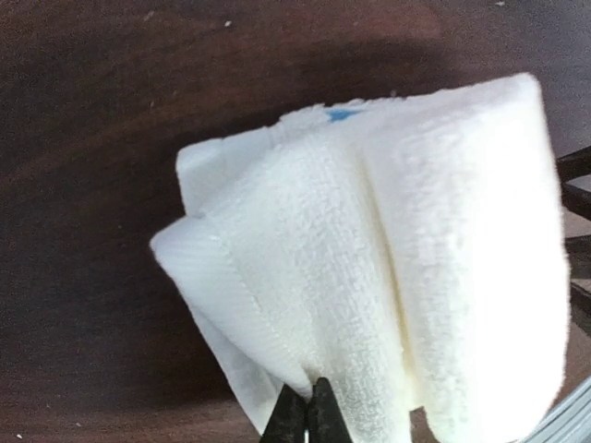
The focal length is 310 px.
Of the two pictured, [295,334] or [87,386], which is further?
[87,386]

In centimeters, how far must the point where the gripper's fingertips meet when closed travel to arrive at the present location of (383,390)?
2.6

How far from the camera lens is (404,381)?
8.0cm

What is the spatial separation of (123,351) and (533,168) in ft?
0.456

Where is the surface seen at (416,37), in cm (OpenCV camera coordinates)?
(4.5, -7.7, 10.1)

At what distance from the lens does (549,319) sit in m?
0.066

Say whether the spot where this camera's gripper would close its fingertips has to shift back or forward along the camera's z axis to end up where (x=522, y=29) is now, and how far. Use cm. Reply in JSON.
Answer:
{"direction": "forward", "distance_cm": 1.8}

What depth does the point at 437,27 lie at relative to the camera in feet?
0.336

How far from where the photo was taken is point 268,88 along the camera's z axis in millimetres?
94

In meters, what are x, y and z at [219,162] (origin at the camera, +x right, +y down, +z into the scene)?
(-0.024, -0.019, 0.084)

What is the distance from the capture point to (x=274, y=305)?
2.88 inches

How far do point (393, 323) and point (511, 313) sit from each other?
31 millimetres

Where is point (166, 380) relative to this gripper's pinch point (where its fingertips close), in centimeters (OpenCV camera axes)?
(-5.3, 0.4, 0.9)

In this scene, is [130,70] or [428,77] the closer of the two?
[130,70]

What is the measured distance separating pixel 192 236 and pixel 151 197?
0.035m

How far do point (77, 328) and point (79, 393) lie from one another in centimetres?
3.3

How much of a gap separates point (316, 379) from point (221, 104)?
88 millimetres

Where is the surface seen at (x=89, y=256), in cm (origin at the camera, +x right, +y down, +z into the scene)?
(-7.4, 0.9, 9.0)

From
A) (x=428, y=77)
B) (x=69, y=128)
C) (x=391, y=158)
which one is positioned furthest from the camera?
(x=428, y=77)

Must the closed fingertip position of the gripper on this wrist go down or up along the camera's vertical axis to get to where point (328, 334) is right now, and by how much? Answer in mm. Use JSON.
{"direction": "up", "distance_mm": 27}

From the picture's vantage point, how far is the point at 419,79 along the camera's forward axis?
0.104 meters

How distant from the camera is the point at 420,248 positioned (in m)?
0.062

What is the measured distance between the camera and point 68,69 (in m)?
0.078

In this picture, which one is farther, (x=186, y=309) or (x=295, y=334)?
(x=186, y=309)

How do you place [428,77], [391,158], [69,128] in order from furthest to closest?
[428,77]
[69,128]
[391,158]

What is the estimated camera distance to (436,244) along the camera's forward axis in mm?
60

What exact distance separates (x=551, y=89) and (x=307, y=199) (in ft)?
0.525
